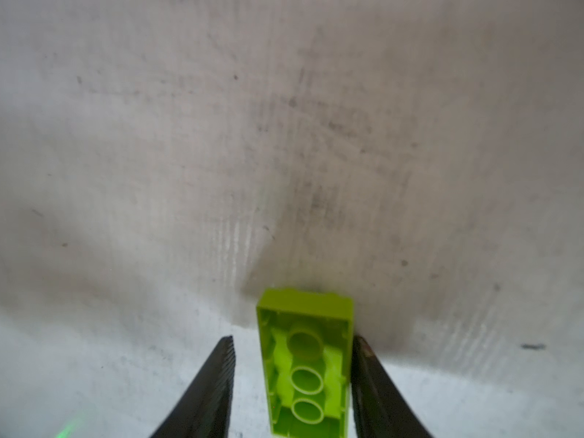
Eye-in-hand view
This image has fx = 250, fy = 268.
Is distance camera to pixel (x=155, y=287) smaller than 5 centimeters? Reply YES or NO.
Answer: NO
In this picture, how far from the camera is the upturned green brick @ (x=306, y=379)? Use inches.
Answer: Approximately 3.6 inches
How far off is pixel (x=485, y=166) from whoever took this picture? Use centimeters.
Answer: Approximately 6.9 centimeters
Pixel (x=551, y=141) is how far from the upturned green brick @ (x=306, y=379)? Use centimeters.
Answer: Approximately 10.2 centimeters
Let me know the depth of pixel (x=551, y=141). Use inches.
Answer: Approximately 2.5 inches
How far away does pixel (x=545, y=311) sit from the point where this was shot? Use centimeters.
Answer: Approximately 8.0 centimeters
